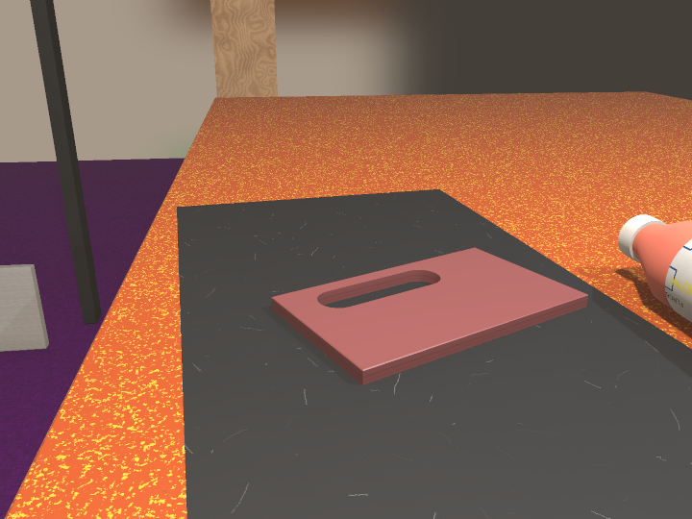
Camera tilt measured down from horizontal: 21 deg
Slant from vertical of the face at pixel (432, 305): 90 deg
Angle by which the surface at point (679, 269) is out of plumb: 16 deg
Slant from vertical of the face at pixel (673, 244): 37 deg
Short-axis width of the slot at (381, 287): 25 mm
